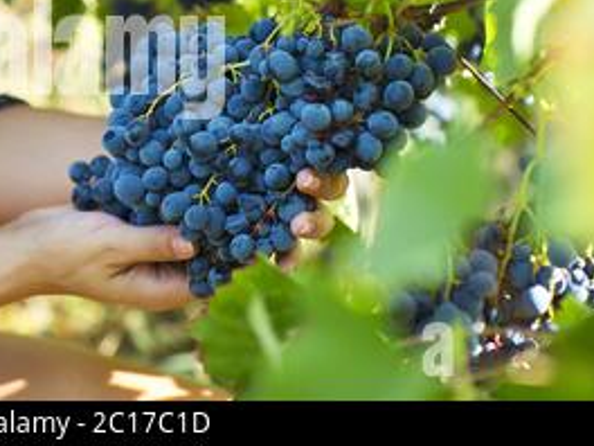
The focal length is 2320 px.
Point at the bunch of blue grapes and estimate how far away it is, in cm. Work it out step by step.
Pixel: (255, 131)
Endpoints: (79, 208), (448, 46)
Apparent size = sqrt((448 - 79)^2 + (208 - 46)^2) = 403 px
Actual size: about 23.0 cm
Depth = focal length * actual size / apparent size = 2320 * 23.0 / 403 = 132.4 cm
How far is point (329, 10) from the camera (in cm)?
132.6
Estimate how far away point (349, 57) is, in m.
1.287
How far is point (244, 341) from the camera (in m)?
1.206
